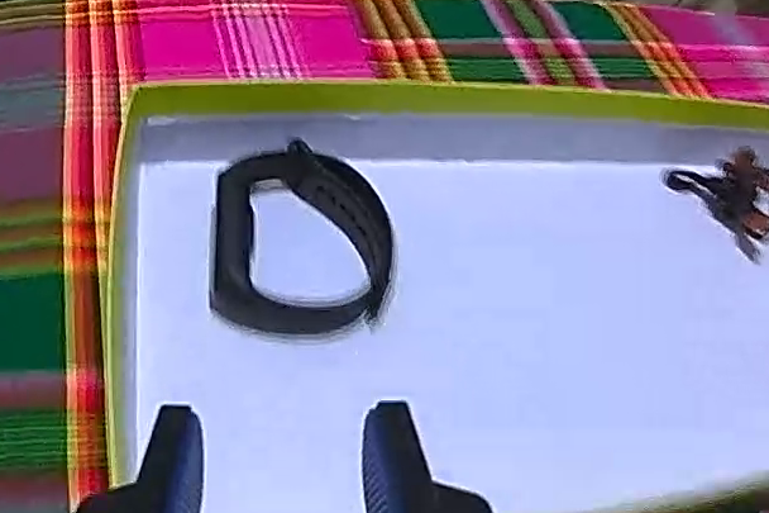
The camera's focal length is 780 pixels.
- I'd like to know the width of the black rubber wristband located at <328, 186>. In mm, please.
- 54 millimeters.
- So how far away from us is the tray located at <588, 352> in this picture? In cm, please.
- 22.8 centimeters.
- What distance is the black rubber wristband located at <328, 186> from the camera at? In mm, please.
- 249 millimeters.
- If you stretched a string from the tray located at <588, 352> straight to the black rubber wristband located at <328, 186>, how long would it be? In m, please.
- 0.099 meters.
